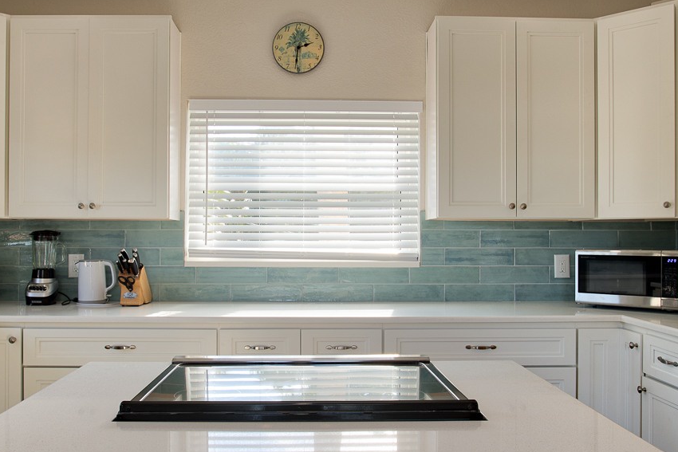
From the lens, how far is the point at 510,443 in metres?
1.05

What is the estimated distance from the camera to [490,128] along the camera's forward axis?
3.12m

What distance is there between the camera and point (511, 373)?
1595 millimetres

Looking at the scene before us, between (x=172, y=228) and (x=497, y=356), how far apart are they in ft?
5.90

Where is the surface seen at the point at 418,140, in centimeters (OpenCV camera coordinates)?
(43, -47, 342)

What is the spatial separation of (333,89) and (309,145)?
0.33m

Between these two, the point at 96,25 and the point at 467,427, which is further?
the point at 96,25

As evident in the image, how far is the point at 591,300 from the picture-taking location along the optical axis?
3.09m

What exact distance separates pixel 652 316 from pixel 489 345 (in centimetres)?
75

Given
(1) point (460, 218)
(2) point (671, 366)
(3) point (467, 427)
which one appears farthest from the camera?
(1) point (460, 218)

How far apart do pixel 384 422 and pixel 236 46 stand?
2661 mm

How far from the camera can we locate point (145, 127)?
300 centimetres

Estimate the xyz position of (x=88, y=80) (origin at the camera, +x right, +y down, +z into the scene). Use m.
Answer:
(-1.23, -0.72, 3.00)

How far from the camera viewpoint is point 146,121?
300cm

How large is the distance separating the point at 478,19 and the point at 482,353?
1.64 metres

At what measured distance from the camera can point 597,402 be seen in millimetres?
2847

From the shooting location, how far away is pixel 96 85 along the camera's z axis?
3.00 meters

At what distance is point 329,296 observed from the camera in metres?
3.35

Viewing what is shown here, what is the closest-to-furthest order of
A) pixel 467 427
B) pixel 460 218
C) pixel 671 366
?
pixel 467 427 < pixel 671 366 < pixel 460 218

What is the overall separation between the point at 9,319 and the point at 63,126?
3.17 ft

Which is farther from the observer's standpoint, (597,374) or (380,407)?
(597,374)

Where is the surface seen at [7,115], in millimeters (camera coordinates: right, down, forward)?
(-1634, -545, 2969)
